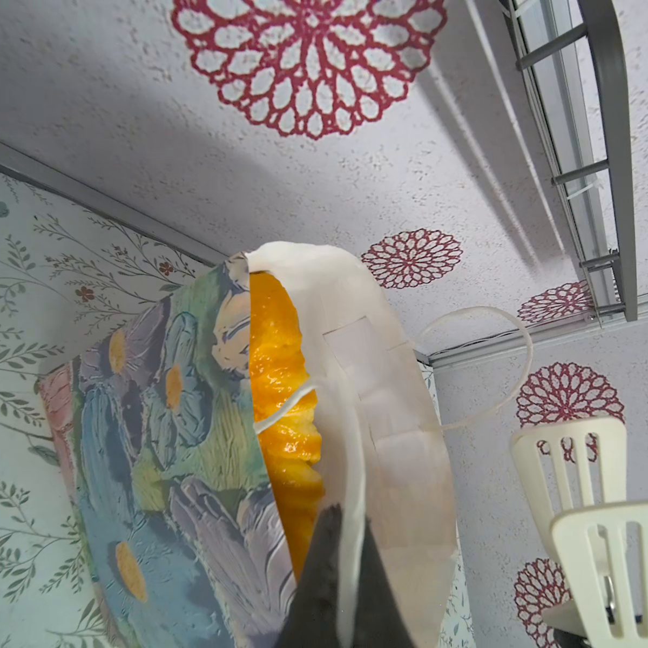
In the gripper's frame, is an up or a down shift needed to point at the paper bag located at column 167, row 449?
down
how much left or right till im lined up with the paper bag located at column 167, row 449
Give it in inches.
3.4 in to the left
